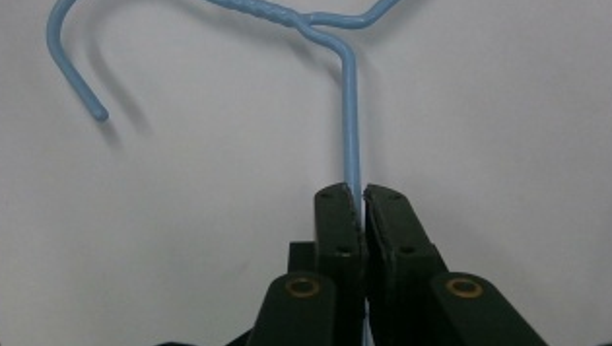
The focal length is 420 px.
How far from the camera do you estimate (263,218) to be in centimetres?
12.2

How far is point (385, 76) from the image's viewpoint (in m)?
0.135

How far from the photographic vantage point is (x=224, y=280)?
4.60 inches

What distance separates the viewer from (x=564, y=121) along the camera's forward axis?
123 mm

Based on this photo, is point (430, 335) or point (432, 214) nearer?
point (430, 335)

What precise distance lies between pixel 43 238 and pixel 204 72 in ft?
0.233

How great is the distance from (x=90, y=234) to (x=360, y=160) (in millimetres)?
83

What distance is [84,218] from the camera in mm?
129

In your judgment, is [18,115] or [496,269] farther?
[18,115]

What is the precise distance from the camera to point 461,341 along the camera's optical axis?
0.055m

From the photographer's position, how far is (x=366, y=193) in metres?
0.098

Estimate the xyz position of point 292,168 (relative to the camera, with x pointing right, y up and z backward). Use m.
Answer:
(-0.004, 0.001, -0.127)

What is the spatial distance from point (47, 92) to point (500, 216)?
0.496ft

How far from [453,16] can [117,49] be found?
116 millimetres

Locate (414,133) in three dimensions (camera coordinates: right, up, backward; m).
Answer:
(0.033, 0.012, -0.127)

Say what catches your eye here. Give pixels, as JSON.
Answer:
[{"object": "thin blue wire", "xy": [346, 107]}]

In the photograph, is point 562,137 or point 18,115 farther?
point 18,115

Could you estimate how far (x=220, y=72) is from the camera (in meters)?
0.143
